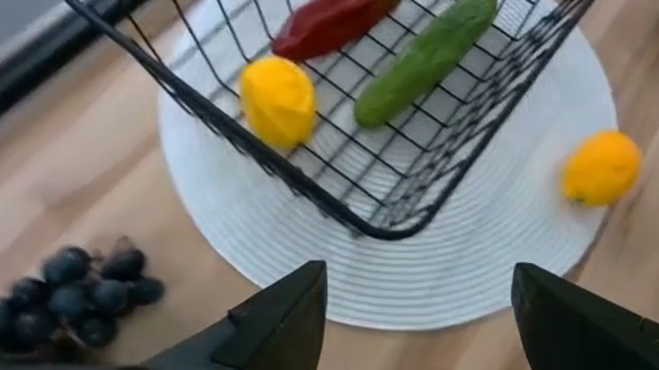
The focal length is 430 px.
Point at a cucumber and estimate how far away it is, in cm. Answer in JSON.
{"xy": [425, 58], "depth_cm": 32.7}
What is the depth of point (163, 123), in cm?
31.8
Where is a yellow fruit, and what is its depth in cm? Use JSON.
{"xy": [277, 102], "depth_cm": 29.2}
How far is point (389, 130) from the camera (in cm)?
34.1
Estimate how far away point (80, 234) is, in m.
0.29
